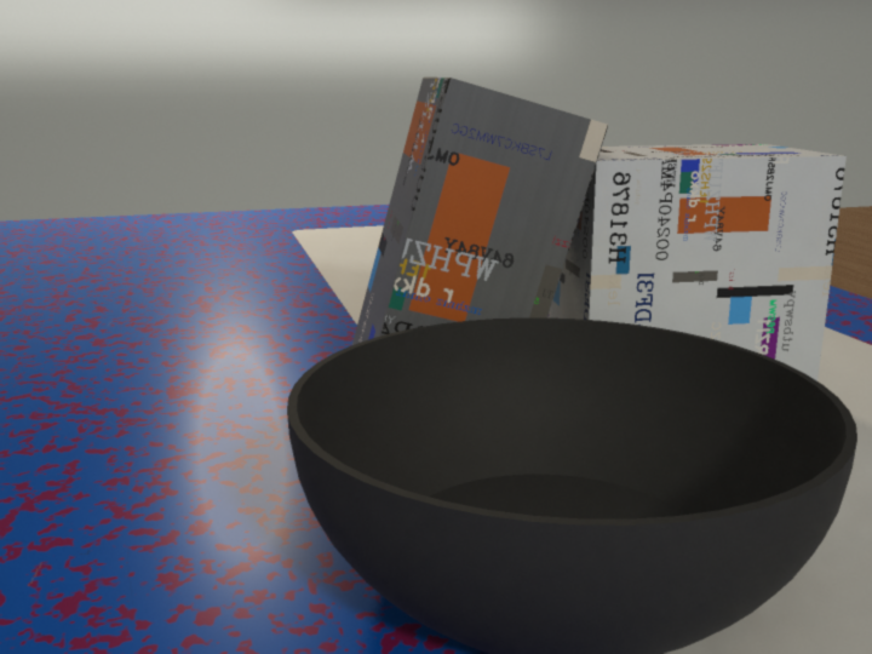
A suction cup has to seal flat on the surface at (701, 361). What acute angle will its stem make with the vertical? About 84 deg
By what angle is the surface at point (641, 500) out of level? About 0 deg
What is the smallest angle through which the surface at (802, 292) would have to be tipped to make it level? About 90 deg
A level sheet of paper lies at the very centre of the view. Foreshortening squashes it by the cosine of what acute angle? About 74 deg
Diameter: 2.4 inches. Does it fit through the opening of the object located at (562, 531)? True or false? True
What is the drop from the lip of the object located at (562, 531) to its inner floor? About 1.6 inches
